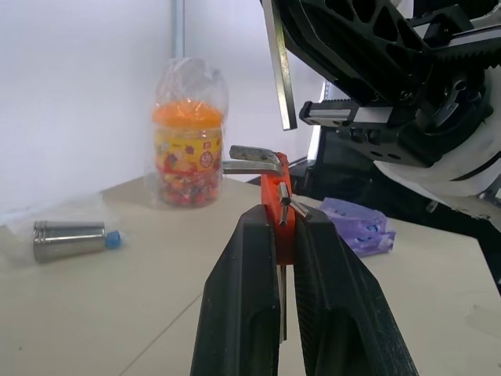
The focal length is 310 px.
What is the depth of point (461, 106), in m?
0.12
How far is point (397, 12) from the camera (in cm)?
9.5
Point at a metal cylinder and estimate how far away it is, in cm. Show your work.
Position in the image: (58, 240)
Edge pixels: (69, 222), (69, 256)
Size in pixels = 256 - 222 = 34 px
Actual size: about 5.0 cm
Depth = focal length * actual size / size in pixels = 310 * 5.0 / 34 = 45.6 cm
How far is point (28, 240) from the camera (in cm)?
44.2
